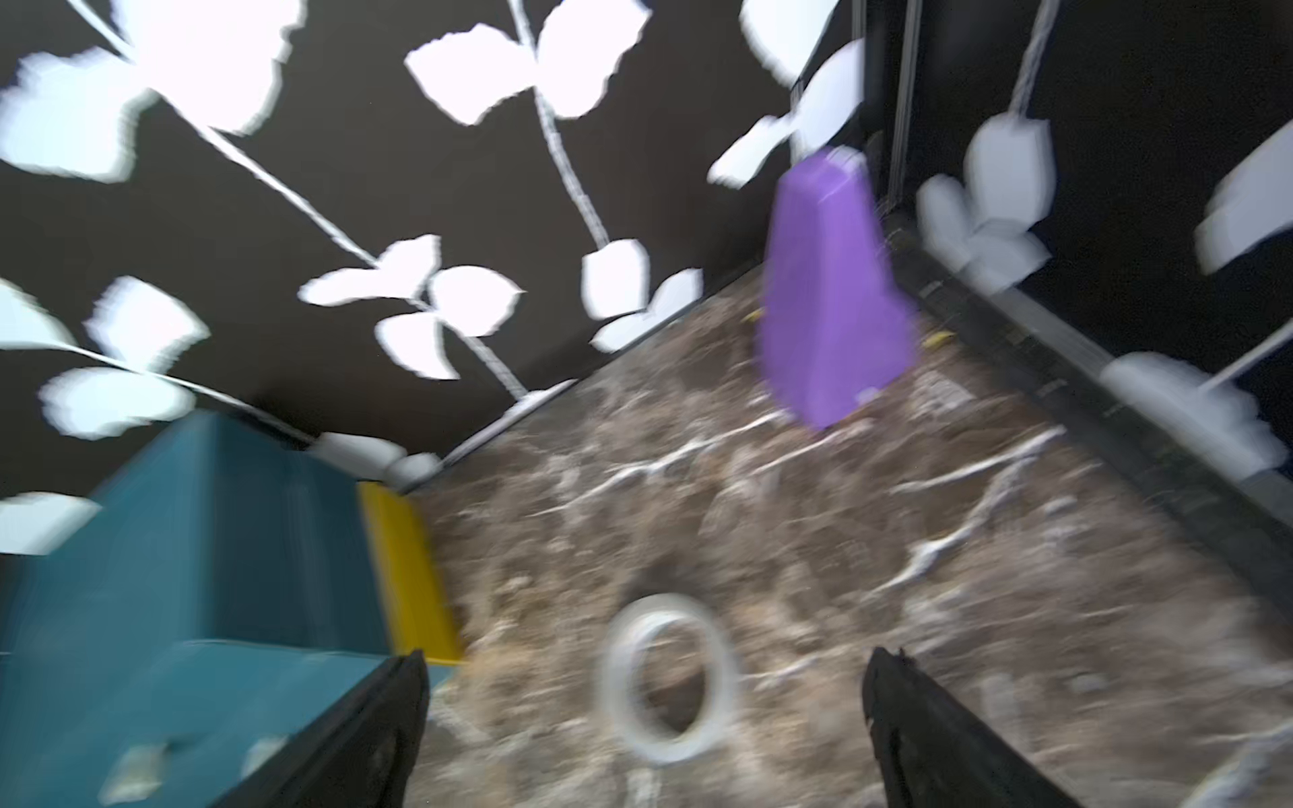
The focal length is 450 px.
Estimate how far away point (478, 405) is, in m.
0.55
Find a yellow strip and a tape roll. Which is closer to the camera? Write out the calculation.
Yellow strip: pixel (419, 624), depth ≈ 41.6 cm
Tape roll: pixel (653, 613), depth ≈ 34.4 cm
Comparison: 34.4 < 41.6
Closer: tape roll
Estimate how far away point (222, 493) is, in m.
0.34
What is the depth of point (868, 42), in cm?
41.0
